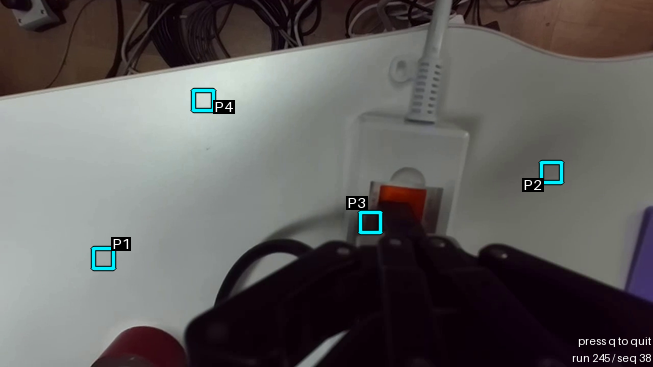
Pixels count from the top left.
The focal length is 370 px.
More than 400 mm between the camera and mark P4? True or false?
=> False.
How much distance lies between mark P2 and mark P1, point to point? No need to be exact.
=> Around 266 mm, point to point.
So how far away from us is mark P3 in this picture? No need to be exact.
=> About 191 mm from the camera.
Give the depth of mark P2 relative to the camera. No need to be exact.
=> It's about 206 mm away.
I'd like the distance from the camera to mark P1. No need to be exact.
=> Roughly 228 mm from the viewpoint.
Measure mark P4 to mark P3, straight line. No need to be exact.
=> Estimated: 110 mm.
